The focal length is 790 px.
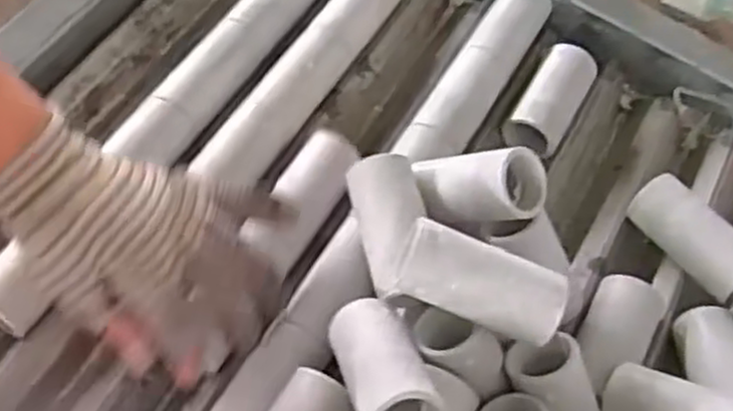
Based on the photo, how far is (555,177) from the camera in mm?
551

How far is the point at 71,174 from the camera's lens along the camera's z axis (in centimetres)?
39.5

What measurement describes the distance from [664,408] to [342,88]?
0.29 m

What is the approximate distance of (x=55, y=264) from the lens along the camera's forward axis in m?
0.39

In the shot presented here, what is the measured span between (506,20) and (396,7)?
8.3cm

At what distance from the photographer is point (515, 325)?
1.303 ft

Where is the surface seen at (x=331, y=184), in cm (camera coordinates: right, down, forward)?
(-2.2, -1.3, 49.5)

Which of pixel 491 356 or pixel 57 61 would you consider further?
pixel 57 61

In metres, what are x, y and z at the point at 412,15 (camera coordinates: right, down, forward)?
(0.035, -0.147, 0.606)

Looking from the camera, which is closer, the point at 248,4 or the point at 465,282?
the point at 465,282

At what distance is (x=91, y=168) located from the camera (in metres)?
0.40

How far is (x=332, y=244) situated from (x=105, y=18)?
0.780 ft

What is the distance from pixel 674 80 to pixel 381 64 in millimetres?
225

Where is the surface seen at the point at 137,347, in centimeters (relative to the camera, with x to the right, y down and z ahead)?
(-12.1, 7.5, 41.4)

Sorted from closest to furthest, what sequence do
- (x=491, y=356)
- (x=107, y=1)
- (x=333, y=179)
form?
1. (x=491, y=356)
2. (x=333, y=179)
3. (x=107, y=1)

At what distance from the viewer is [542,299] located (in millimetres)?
395

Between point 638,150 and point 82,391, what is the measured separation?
0.41 metres

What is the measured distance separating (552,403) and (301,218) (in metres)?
0.18

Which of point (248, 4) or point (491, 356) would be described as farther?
point (248, 4)

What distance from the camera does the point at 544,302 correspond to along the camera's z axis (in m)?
0.40

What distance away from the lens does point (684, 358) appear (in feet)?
1.62

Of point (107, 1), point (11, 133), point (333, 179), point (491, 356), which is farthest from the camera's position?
point (107, 1)

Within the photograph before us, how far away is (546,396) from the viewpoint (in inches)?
16.34
